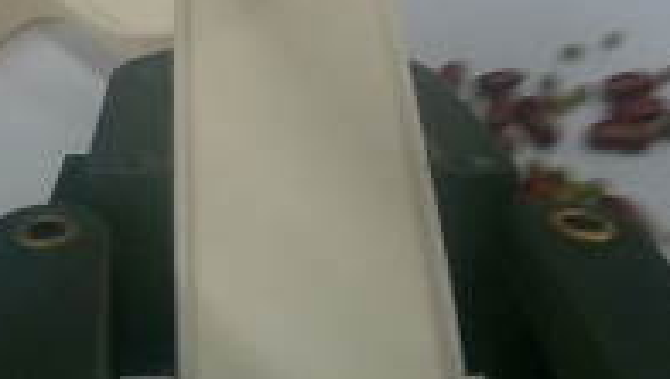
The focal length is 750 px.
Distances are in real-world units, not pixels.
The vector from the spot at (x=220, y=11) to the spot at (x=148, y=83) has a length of 0.6 in.
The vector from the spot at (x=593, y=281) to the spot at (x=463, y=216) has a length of 0.6 in.
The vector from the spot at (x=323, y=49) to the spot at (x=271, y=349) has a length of 1.4 in.
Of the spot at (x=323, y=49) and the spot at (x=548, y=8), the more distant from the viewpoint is the spot at (x=548, y=8).
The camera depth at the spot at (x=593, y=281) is 2.8 in.
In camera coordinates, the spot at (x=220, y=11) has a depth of 3.4 in.
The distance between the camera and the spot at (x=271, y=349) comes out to 2.7 in.
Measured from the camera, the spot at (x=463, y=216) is 3.3 in away.
